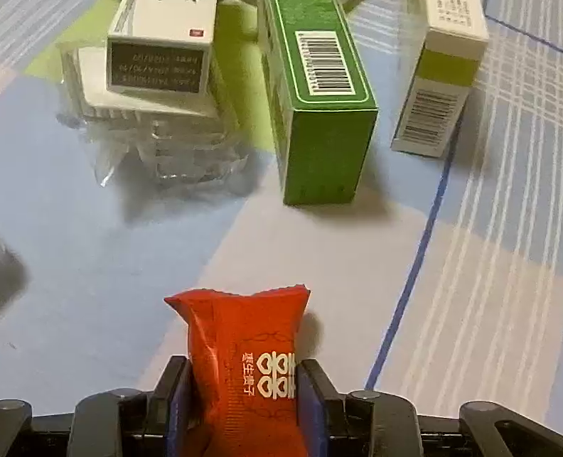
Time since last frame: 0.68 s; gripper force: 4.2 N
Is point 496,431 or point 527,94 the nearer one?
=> point 496,431
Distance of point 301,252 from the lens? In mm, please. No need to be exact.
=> 213mm
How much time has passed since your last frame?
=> 0.68 s have passed since the last frame.
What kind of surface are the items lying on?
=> They are lying on a patterned cloth with pale blue, whitish and green areas and some stripes.
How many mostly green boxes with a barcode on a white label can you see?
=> There is one mostly green box like that.
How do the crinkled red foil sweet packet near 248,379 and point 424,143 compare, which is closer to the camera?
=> the crinkled red foil sweet packet near 248,379
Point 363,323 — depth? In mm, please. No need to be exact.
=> 200mm
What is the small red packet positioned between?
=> The small red packet is between the two dark jaws of your gripper.
